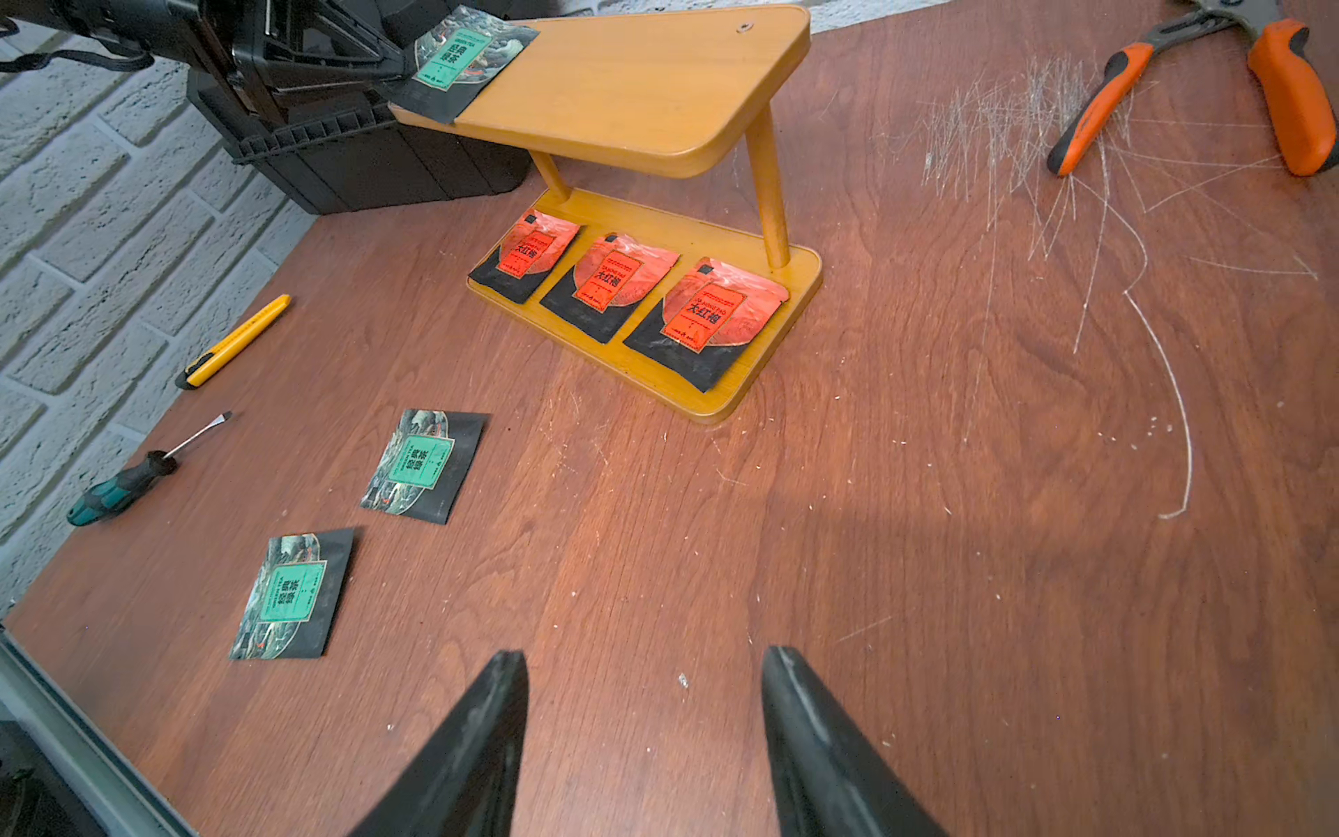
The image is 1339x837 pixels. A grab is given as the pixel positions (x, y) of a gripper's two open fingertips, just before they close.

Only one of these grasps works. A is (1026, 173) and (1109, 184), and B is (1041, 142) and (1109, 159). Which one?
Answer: B

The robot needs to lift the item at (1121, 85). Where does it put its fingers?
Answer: [[1059, 116], [1131, 123]]

